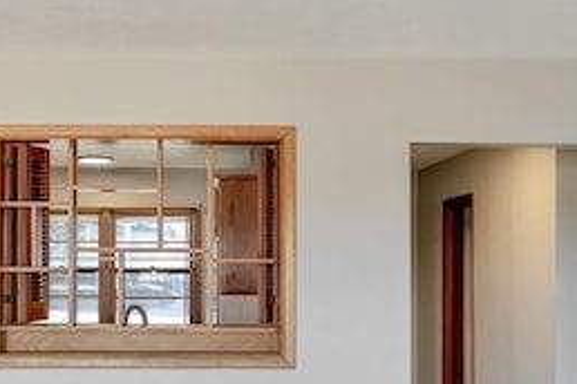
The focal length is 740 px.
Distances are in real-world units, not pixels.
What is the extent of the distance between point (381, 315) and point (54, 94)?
1689 millimetres

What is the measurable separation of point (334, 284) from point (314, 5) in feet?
3.82

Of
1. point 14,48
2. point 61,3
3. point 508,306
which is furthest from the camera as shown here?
point 508,306

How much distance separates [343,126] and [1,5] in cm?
147

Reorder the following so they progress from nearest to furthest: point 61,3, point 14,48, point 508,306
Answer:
point 61,3
point 14,48
point 508,306

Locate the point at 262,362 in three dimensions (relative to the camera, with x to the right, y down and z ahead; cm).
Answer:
(-11, 73, 311)

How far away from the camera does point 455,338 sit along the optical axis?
635 cm

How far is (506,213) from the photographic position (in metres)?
5.22

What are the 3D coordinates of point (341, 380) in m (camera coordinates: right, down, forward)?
(0.22, 0.81, 3.14)

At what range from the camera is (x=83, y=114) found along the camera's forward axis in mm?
3156

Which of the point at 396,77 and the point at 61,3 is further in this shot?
the point at 396,77

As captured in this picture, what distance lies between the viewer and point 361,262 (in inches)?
127

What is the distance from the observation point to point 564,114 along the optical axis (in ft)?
11.1

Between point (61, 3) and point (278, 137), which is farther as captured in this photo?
point (278, 137)

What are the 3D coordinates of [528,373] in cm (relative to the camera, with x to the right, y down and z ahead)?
(149, 115, 474)

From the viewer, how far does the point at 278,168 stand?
10.9 feet

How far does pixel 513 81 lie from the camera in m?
3.38

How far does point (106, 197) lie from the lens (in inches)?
274

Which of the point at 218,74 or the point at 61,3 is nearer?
the point at 61,3

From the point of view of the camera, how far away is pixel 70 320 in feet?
10.4

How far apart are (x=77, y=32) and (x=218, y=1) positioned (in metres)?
0.63

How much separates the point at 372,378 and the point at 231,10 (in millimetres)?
1611

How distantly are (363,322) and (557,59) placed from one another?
4.59ft
